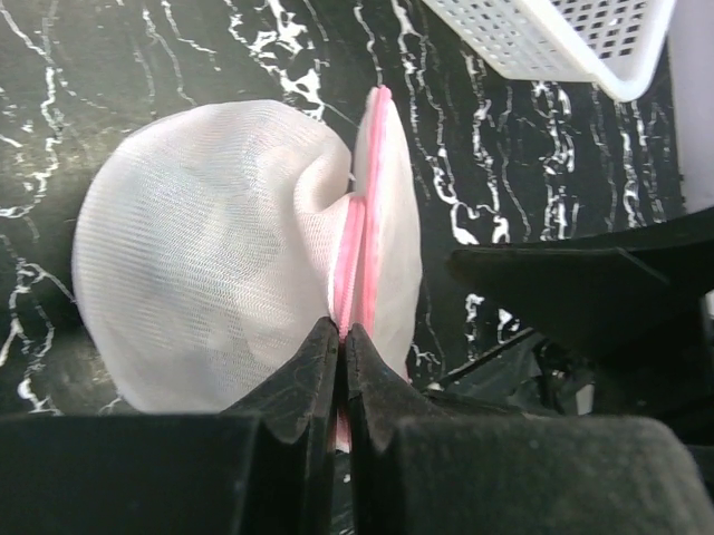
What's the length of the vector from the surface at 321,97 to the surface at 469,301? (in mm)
approx. 204 millimetres
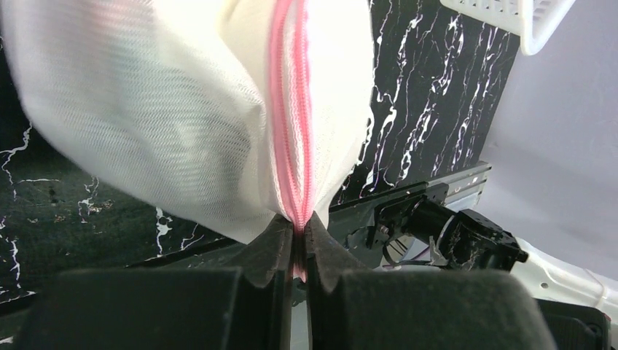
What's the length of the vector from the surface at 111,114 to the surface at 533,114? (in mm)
approx. 685 millimetres
